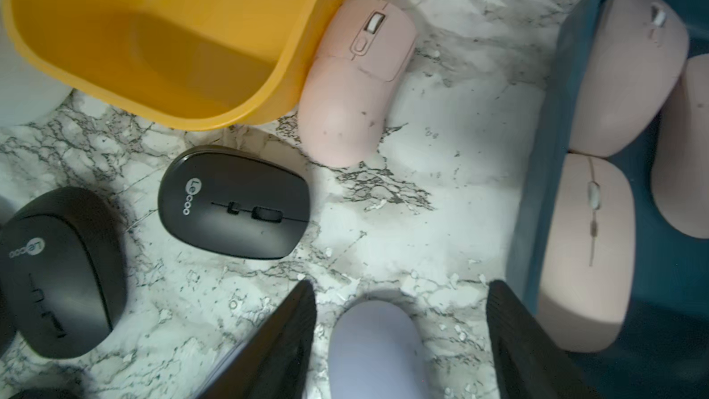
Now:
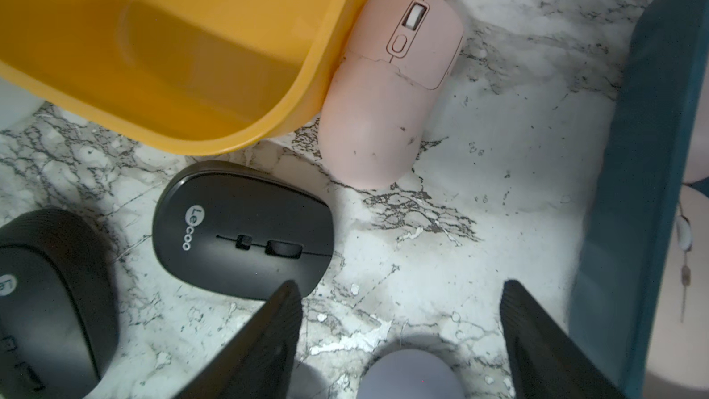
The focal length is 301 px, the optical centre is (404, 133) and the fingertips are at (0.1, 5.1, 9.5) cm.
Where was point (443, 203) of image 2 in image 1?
[403, 179]
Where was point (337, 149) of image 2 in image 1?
[312, 133]
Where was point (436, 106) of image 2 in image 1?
[396, 97]
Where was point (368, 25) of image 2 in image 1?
[336, 30]
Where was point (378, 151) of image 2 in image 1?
[344, 132]
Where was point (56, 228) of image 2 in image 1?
[77, 201]
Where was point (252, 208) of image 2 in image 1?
[242, 181]
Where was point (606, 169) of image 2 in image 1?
[535, 148]
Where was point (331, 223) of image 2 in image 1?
[308, 195]
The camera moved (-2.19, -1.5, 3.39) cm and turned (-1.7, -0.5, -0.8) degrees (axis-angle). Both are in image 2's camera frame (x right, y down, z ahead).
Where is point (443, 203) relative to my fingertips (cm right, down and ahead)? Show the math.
In image 1: (403, 179)
Lens distortion: small
With the camera's turn undone = (403, 179) rotated by (1.7, 0.5, 0.8) degrees = (405, 170)
Shift in x = 405 - 443 = -38 px
Pixels from centre = 405 - 404 = 1 px
Depth = (focal length * move right - pixels from centre * move ahead) / shift = (301 * (-2.19) - 1 * 3.39) / (-38) = (-659.19 - 3.39) / (-38) = -662.58 / (-38) = 17.4 cm
Right of the camera ≈ 2.2 cm
Down from the camera ≈ 3.8 cm
Offset = (right, down, depth) - fingertips = (2.2, 3.8, 17.4) - (0.1, 5.1, 9.5) = (2.1, -1.3, 7.9) cm
Between the fingers? no
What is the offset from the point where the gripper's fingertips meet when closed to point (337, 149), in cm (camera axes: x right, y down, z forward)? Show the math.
In image 1: (312, 133)
Lens distortion: small
With the camera's turn undone = (312, 133) rotated by (1.7, 0.5, 0.8) degrees = (315, 123)
Shift in y = 123 - 149 = -26 px
Pixels from centre = 123 - 133 = -10 px
Depth = (focal length * move down - pixels from centre * move ahead) / shift = (301 * (-1.5) - (-10) * 3.39) / (-26) = (-451.5 - (-33.9)) / (-26) = -417.6 / (-26) = 16.1 cm
Right of the camera = (x - centre x) * depth / focal length = (337 - 404) * 16.1 / 301 = -3.6 cm
Down from the camera = (y - centre y) * depth / focal length = (149 - 133) * 16.1 / 301 = 0.9 cm
Offset = (right, down, depth) - fingertips = (-3.6, 0.9, 16.1) - (0.1, 5.1, 9.5) = (-3.7, -4.2, 6.6) cm
Between the fingers? no
